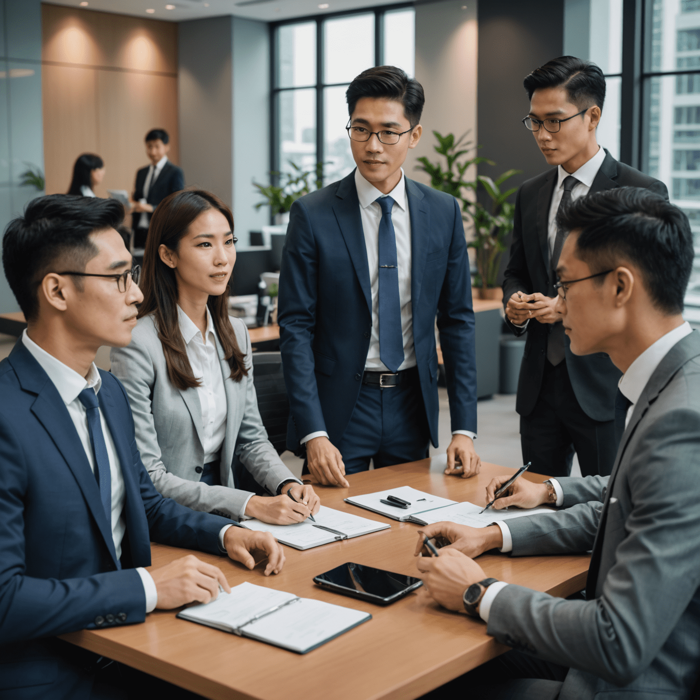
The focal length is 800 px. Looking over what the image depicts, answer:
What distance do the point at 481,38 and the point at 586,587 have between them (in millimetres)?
8360

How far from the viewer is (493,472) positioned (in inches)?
96.8

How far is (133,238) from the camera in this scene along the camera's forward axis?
32.4 feet

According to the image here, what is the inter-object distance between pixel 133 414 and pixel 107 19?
11488 millimetres

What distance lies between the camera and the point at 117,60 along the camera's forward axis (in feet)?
39.8

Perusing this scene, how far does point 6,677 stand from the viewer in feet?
4.57

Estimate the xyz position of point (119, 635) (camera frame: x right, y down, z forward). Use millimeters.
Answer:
(-396, 492, 1378)

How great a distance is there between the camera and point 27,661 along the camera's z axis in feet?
4.64

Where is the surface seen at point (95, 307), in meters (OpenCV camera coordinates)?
(-0.51, -0.08, 1.61)

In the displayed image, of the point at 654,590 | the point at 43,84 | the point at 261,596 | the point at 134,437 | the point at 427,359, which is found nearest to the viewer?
the point at 654,590

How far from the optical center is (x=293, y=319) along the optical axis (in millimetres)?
2512

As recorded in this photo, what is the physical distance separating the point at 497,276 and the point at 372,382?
6027mm

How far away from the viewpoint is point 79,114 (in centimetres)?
1189

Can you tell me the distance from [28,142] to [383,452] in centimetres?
694

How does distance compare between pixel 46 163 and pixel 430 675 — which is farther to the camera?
pixel 46 163

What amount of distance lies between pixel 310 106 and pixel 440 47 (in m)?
3.00

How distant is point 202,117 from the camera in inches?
491

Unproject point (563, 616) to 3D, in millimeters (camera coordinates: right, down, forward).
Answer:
(354, 443, 1329)

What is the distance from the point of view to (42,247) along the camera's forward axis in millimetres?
1578

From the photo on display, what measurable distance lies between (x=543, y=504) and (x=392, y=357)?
680mm

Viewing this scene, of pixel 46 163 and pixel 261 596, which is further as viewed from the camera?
pixel 46 163

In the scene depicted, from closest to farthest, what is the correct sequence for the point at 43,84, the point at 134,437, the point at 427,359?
the point at 134,437
the point at 427,359
the point at 43,84

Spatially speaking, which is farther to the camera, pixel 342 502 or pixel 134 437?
pixel 342 502
